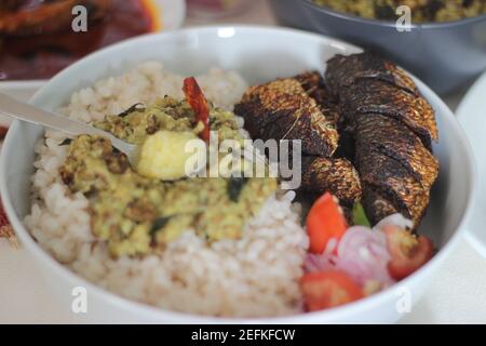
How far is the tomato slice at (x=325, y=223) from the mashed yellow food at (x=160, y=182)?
70 millimeters
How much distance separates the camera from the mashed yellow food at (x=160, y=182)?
401 millimeters
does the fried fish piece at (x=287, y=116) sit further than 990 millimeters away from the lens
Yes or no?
No
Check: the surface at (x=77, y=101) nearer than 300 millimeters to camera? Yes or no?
No
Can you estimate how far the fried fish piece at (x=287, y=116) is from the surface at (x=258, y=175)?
55 millimeters
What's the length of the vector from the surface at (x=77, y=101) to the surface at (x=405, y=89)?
156 millimeters
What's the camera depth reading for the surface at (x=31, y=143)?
442 millimeters
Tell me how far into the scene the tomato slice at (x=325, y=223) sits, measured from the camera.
403 millimeters
